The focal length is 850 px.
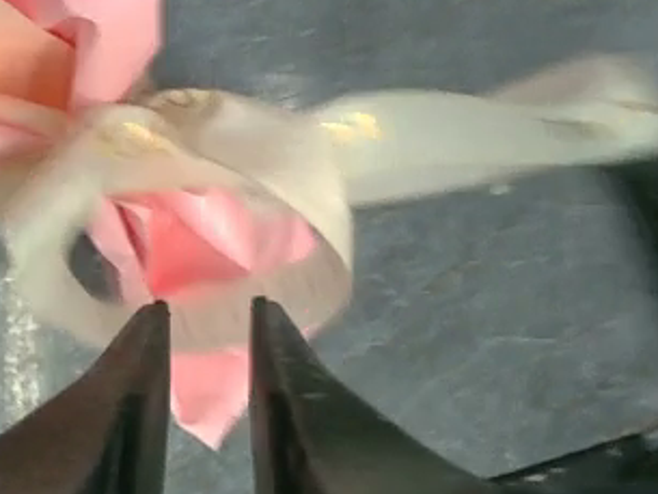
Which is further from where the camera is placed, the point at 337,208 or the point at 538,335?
the point at 538,335

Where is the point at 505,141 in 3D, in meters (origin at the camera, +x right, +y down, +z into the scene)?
(0.043, -0.027, 0.218)

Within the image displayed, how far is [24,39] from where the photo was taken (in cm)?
20.2

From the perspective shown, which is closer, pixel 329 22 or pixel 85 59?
pixel 85 59

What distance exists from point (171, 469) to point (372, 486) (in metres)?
0.28

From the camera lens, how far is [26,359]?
0.29m

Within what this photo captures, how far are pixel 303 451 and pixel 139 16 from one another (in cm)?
15.9

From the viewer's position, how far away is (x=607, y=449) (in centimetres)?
51.3

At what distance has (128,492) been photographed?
96mm

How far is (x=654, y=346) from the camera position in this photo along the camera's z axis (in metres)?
0.53

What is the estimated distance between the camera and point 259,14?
32.5cm

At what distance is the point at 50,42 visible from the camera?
0.673 feet

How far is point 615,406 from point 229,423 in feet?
0.86

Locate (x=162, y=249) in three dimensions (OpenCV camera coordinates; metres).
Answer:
(-0.051, 0.001, 0.255)

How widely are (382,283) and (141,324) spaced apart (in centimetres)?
26.2

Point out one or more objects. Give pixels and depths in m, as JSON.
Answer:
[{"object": "ribbon", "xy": [227, 156], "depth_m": 0.206}]

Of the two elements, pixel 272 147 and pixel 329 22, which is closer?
pixel 272 147

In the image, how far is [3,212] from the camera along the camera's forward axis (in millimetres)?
206
